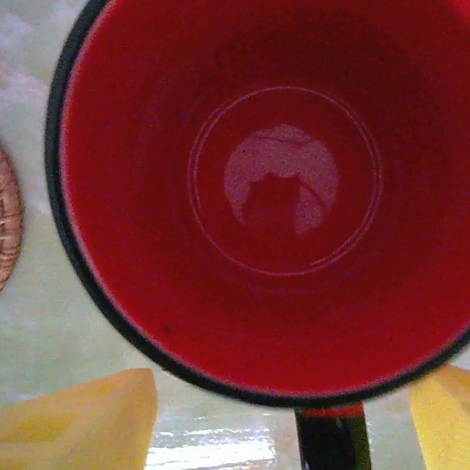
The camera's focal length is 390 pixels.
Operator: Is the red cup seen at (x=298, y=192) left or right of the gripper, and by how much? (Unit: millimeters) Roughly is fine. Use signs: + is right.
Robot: +7
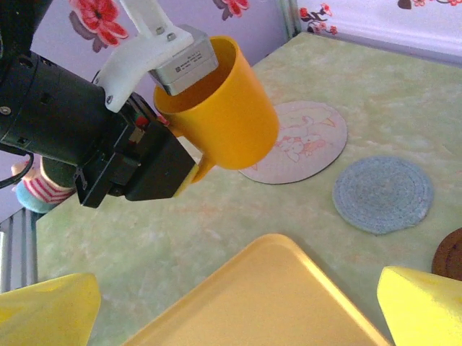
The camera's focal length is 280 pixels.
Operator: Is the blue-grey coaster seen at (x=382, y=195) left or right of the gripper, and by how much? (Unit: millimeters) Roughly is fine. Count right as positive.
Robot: +172
